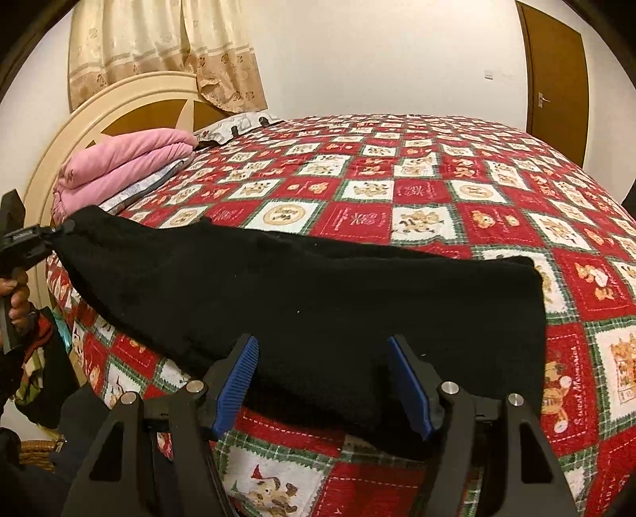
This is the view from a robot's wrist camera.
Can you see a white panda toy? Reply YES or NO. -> NO
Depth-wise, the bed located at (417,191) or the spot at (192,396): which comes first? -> the spot at (192,396)
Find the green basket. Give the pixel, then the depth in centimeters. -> not found
